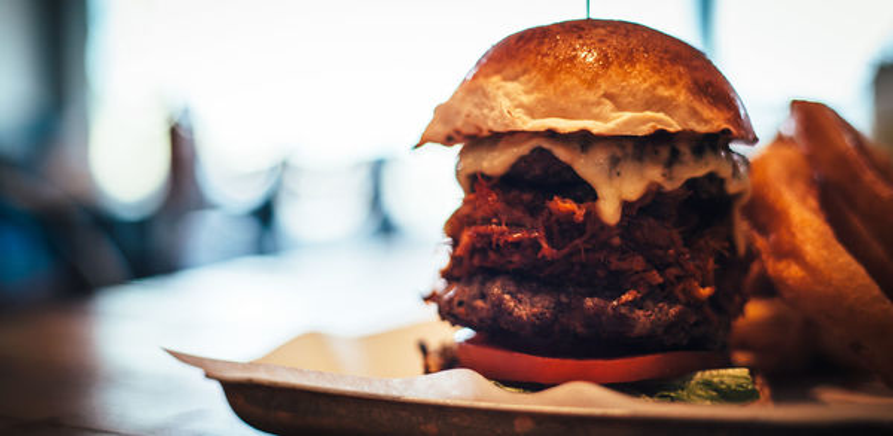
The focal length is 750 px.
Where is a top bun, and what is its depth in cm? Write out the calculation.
Position in the image: (591, 85)
Edges: (436, 109), (728, 85)
Size in pixels = sqrt((728 - 436)^2 + (109 - 85)^2) = 293 px
Physical size ≈ 9.5 cm
Distance from the camera = focal length * physical size / size in pixels = 750 * 9.5 / 293 = 24.3 cm
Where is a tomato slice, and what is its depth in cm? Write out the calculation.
Position in the image: (581, 368)
Edges: (459, 359), (724, 365)
Size in pixels = sqrt((724 - 459)^2 + (365 - 359)^2) = 265 px
Physical size ≈ 8.3 cm
Distance from the camera = focal length * physical size / size in pixels = 750 * 8.3 / 265 = 23.5 cm
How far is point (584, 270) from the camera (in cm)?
24.6
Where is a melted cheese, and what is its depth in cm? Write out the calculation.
Position in the image: (612, 165)
Edges: (460, 154), (746, 177)
Size in pixels = sqrt((746 - 460)^2 + (177 - 154)^2) = 287 px
Physical size ≈ 9.2 cm
Distance from the camera = focal length * physical size / size in pixels = 750 * 9.2 / 287 = 24.0 cm
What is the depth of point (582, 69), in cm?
24.1
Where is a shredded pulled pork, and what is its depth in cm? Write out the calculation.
Position in the image: (594, 246)
Edges: (448, 234), (728, 243)
Size in pixels = sqrt((728 - 448)^2 + (243 - 234)^2) = 280 px
Physical size ≈ 9.2 cm
Distance from the camera = focal length * physical size / size in pixels = 750 * 9.2 / 280 = 24.6 cm
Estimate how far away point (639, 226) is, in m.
0.247
